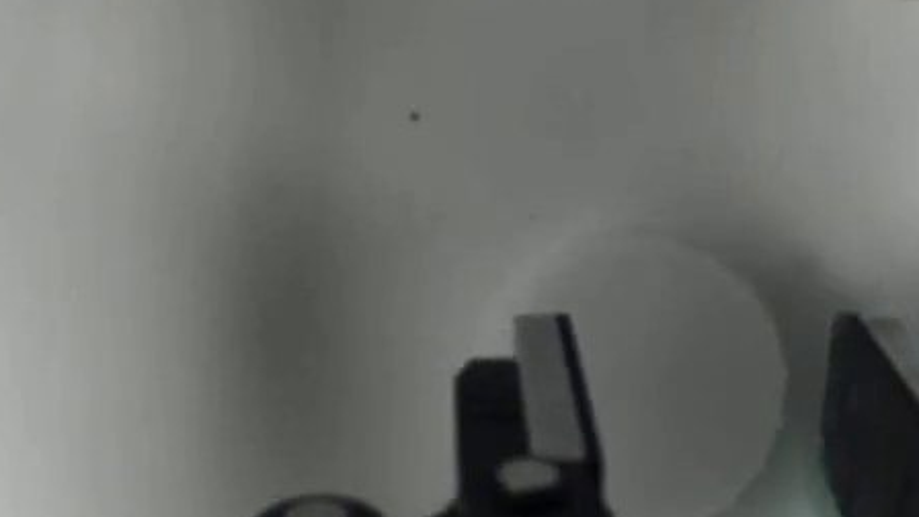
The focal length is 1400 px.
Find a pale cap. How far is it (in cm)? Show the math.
Pixel: (688, 394)
Edge pixels: (625, 235), (730, 507)
Span in pixels = √((730 − 625)² + (507 − 235)²) = 292 px
Real span ≈ 3.7 cm
Depth = focal length × real span ÷ span in pixels = 1400 × 3.7 ÷ 292 = 17.7 cm
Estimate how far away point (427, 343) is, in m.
0.193
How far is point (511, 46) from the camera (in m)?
0.191
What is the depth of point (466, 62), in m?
0.192
